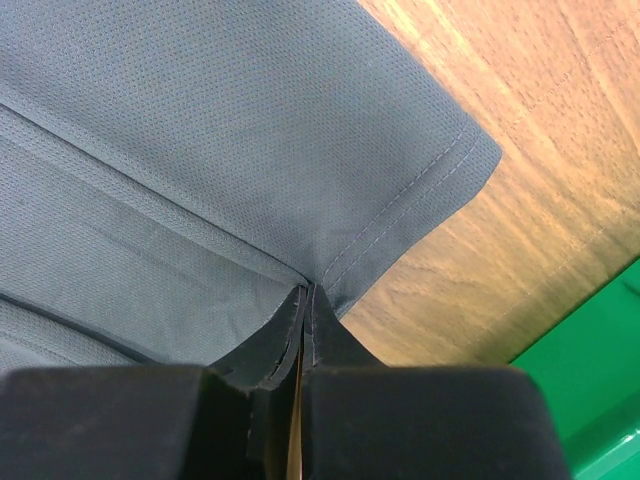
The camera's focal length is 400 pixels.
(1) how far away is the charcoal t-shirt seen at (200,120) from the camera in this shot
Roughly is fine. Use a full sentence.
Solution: Along the camera's viewing axis, the charcoal t-shirt seen at (200,120) is 13 centimetres out.
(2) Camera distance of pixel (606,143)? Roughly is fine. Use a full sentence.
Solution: The range from the camera to pixel (606,143) is 16 centimetres.
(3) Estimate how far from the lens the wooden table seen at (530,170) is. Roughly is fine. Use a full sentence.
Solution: From where the picture was taken, the wooden table seen at (530,170) is about 16 centimetres away.
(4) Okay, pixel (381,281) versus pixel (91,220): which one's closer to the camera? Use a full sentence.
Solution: Between pixel (381,281) and pixel (91,220), the one closer to the camera is pixel (91,220).
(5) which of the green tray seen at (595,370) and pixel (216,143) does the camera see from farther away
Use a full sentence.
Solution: Between the green tray seen at (595,370) and pixel (216,143), the object deeper in the scene is the green tray seen at (595,370).
